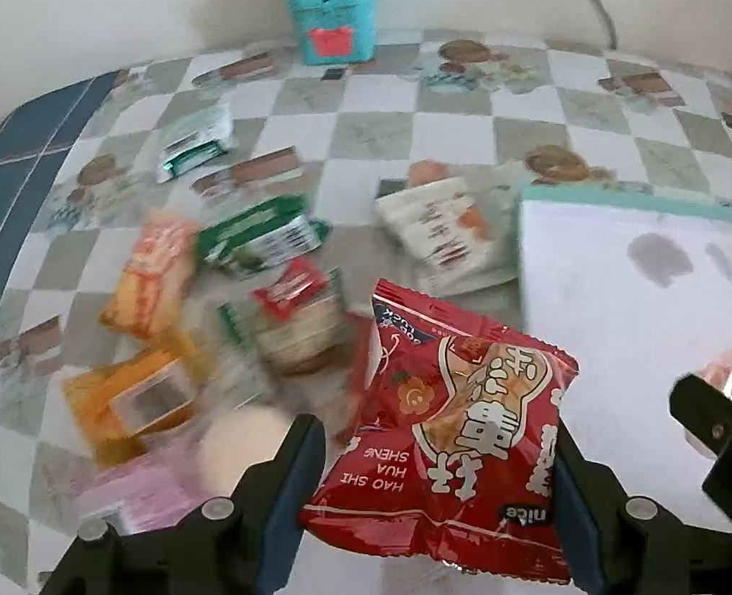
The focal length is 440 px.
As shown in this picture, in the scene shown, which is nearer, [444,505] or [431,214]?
[444,505]

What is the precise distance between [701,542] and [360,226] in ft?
0.906

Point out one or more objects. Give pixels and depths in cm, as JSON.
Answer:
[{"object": "red snack packet", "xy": [456, 428], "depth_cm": 9.9}]

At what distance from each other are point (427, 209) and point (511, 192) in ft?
0.235

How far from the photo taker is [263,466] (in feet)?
0.311

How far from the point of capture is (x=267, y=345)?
0.814 feet

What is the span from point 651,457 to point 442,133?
28.7 centimetres

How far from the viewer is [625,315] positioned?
25.0 centimetres

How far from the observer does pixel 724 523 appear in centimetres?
17.8

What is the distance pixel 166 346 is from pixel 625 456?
0.275 metres

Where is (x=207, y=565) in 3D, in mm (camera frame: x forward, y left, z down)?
(63, 29, 45)

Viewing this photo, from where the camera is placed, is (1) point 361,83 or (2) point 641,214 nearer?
(2) point 641,214

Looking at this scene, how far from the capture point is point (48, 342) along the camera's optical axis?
29.4 cm

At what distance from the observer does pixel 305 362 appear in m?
0.251

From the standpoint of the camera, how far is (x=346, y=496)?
0.094 meters

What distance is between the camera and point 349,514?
9.2 centimetres

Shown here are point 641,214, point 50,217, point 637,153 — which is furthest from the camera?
point 50,217

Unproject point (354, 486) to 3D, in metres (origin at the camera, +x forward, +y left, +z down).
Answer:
(0.095, 0.003, 0.043)
